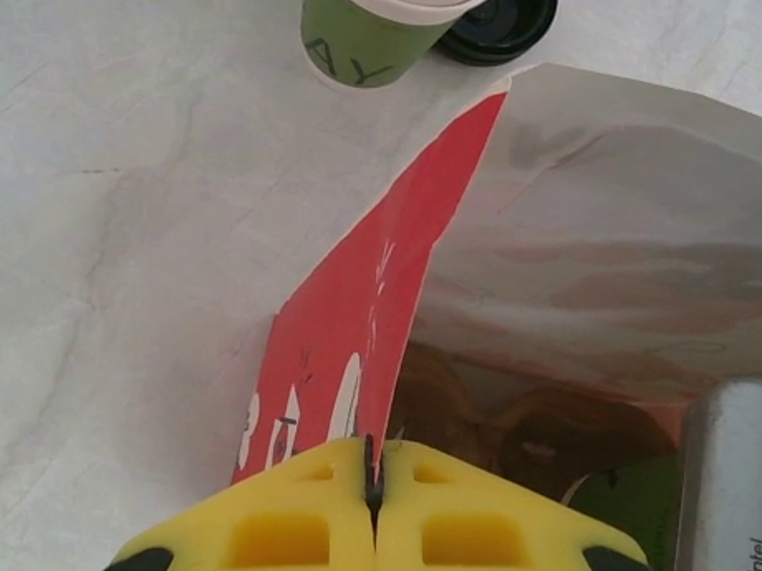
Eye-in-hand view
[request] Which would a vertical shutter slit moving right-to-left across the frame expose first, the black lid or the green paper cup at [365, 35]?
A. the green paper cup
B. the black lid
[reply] B.
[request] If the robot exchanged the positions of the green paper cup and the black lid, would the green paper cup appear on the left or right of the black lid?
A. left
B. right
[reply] B.
